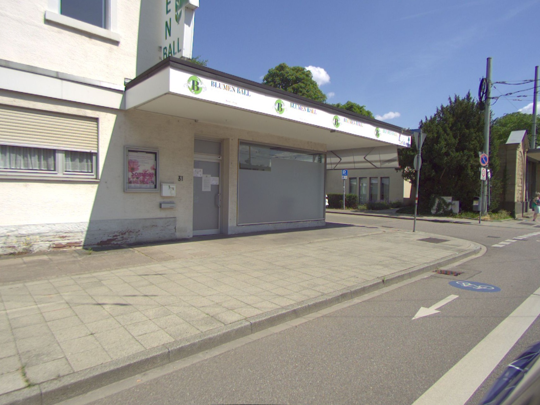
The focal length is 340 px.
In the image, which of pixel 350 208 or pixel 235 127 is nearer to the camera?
pixel 235 127

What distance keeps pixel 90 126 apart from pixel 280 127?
519 centimetres

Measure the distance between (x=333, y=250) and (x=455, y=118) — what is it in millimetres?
16760

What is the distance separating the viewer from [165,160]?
825 cm

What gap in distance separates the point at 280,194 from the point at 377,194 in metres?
20.0

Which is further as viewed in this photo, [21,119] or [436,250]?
[436,250]

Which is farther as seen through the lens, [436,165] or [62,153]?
[436,165]

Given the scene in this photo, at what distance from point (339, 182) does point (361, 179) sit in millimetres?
2074

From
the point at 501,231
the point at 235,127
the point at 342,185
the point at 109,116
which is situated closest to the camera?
the point at 109,116

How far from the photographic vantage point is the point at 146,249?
695 cm

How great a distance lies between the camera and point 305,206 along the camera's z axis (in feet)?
39.9

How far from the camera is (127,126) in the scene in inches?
296

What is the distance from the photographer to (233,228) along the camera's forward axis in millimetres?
9822

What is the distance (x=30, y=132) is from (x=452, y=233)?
13.2 meters

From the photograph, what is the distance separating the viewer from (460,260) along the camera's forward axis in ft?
27.0

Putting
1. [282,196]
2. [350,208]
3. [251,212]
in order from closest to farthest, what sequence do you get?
[251,212], [282,196], [350,208]

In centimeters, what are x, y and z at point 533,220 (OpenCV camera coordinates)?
(1462, 94, 1965)

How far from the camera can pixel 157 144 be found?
808cm

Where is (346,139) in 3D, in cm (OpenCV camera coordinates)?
(274, -219, 1227)

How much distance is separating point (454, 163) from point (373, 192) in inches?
386

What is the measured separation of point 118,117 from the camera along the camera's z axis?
24.2ft

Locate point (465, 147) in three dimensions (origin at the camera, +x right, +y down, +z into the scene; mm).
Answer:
(11925, -3230, 21259)

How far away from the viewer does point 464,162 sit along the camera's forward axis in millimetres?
19603
